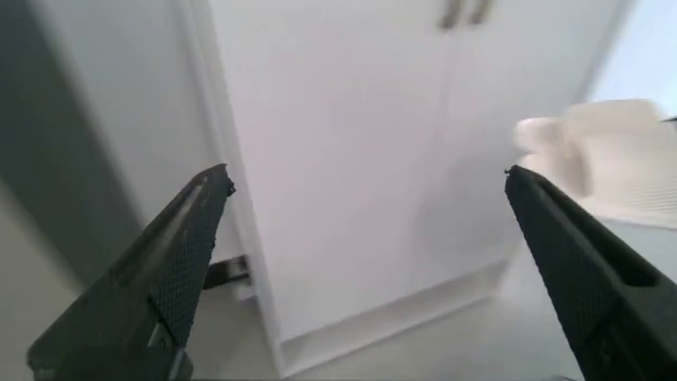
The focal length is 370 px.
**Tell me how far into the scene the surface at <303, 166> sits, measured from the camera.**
Somewhere near 0.355m.

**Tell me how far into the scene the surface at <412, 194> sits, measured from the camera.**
Somewhere near 0.449m.

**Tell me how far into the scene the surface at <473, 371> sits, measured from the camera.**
Somewhere near 0.650m.

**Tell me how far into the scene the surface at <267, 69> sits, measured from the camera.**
Somewhere near 0.290m.

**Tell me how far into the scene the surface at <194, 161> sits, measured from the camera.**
Somewhere near 0.577m.

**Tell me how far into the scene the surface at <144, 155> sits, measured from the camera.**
Somewhere near 0.540m.

